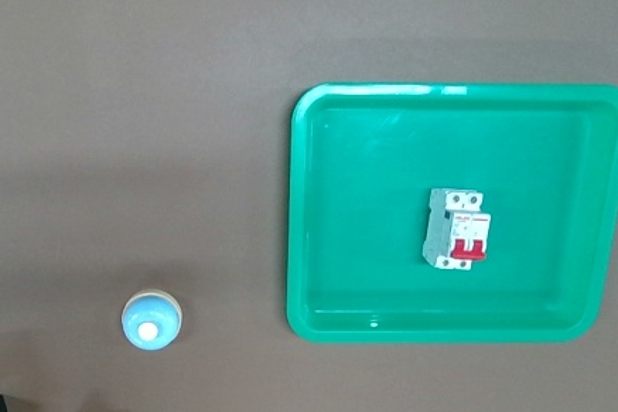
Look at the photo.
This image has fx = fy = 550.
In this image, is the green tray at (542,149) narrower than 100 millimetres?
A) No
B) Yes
A) No

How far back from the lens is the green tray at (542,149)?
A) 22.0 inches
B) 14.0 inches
A) 22.0 inches

